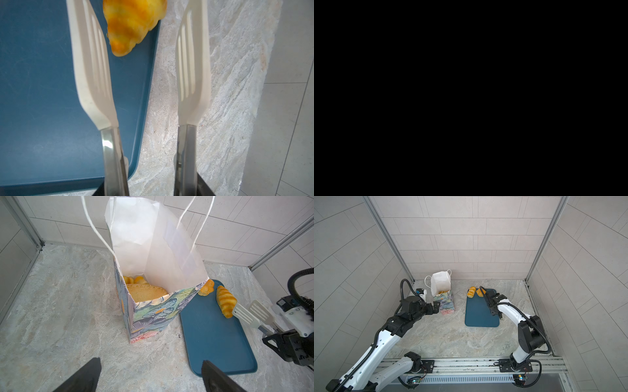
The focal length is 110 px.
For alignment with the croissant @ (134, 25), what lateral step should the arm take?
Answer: left by 18 mm
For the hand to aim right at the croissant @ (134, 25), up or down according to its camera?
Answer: up
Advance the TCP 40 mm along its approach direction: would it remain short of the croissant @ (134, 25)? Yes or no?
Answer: yes
